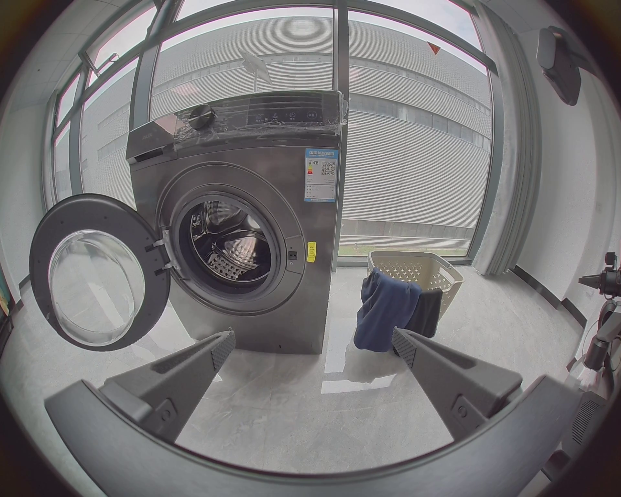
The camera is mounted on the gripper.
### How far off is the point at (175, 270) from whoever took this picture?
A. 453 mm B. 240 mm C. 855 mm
A

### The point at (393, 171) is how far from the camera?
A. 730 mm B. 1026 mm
B

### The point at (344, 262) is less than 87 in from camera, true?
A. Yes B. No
A

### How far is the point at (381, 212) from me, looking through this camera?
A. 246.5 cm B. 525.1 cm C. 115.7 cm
C

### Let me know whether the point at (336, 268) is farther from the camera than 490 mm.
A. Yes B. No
A

